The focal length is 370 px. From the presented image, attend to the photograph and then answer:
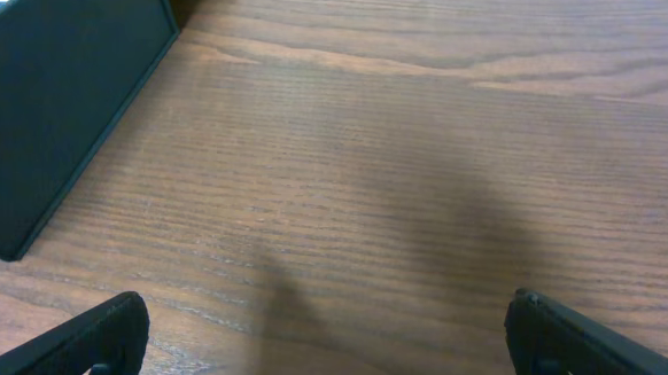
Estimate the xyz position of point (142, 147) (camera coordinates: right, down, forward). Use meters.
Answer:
(-0.106, -0.022, 0.203)

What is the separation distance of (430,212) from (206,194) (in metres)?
0.11

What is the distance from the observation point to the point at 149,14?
214mm

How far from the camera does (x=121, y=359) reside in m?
0.08

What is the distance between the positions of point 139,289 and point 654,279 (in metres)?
0.23

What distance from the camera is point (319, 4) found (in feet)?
0.93

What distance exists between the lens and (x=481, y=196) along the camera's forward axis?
191mm

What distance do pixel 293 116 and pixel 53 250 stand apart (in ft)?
0.45

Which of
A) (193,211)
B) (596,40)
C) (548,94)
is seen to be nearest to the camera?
(193,211)

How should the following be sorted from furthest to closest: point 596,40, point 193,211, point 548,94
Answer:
point 596,40, point 548,94, point 193,211

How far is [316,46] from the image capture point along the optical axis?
254mm

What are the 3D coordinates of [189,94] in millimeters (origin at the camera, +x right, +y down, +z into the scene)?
(-89, -57, 226)

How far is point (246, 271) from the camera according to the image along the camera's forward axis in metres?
0.17

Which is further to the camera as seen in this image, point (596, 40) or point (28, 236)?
point (596, 40)

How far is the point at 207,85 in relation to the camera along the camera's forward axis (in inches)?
9.09

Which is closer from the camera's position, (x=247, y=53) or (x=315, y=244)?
(x=315, y=244)

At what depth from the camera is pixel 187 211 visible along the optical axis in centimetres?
18.2

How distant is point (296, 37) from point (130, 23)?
0.348ft

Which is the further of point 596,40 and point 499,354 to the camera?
point 596,40

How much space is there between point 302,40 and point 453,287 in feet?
0.62

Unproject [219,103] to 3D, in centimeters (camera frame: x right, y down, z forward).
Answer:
(-6.9, -5.1, 22.2)

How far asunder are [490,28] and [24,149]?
29.1 centimetres

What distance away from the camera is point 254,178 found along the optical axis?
194 mm
